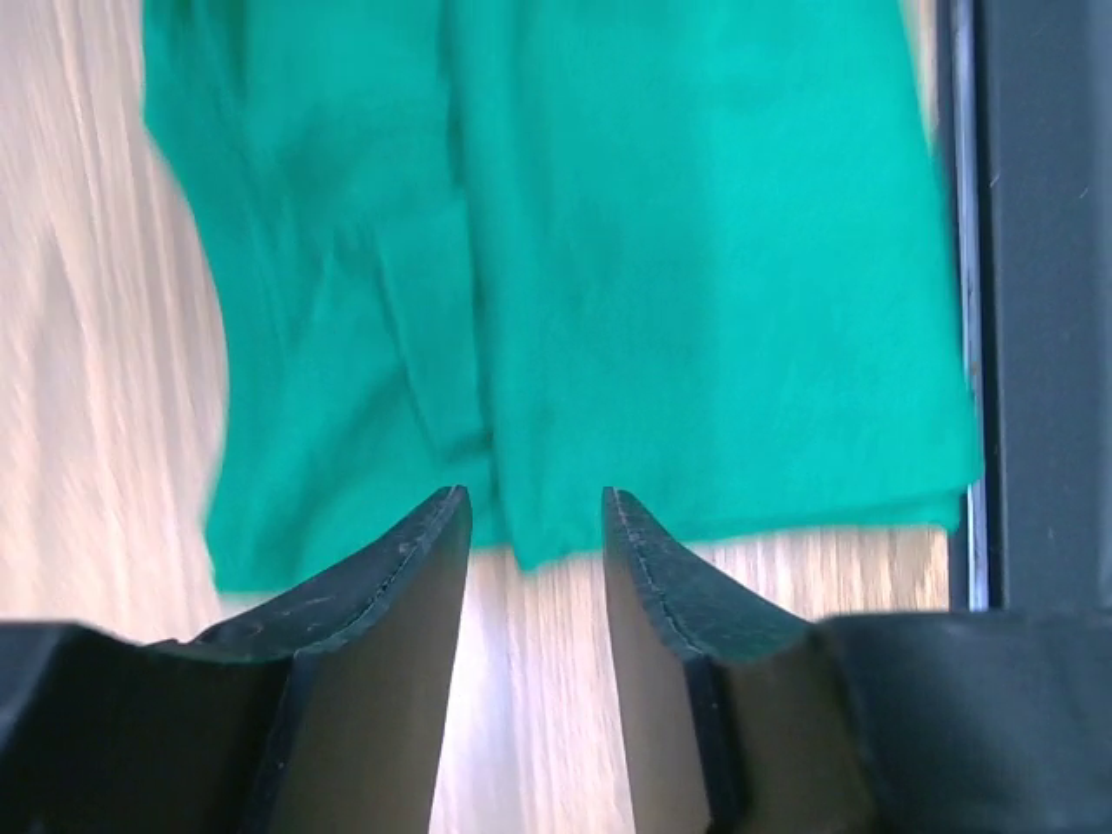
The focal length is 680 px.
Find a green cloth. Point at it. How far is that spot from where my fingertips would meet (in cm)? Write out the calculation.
Where the fingertips would meet: pixel (534, 501), depth ≈ 14.9 cm
Green cloth: pixel (546, 252), depth ≈ 22.3 cm
Forward = object depth − fingertip depth = 22.3 − 14.9 = 7.4 cm
Right of the fingertips ≈ 0.1 cm
Down from the fingertips ≈ -7.3 cm
Distance = √(forward² + right² + down²) = √(7.4² + 0.1² + (-7.3)²) = 10.4 cm
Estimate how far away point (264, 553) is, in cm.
22.7
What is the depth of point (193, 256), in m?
0.23
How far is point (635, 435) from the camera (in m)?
0.22
